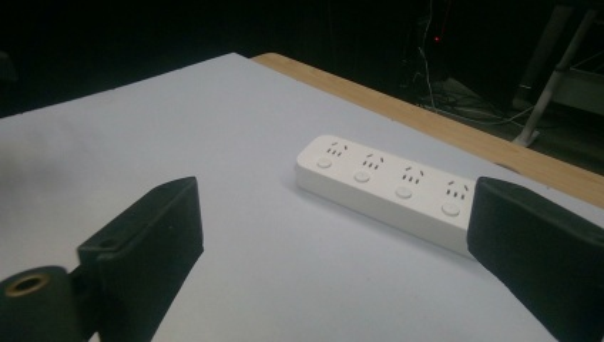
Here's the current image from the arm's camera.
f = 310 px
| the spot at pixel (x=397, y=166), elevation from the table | 3.2 centimetres |
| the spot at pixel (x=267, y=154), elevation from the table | 0.0 centimetres |
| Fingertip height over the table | 15.4 centimetres |
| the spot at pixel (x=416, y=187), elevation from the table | 3.2 centimetres |
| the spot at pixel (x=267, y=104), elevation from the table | 0.0 centimetres |
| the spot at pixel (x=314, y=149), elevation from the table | 3.2 centimetres |
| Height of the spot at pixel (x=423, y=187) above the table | 3.2 centimetres |
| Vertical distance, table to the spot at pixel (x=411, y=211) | 2.9 centimetres |
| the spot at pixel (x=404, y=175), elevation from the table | 3.2 centimetres |
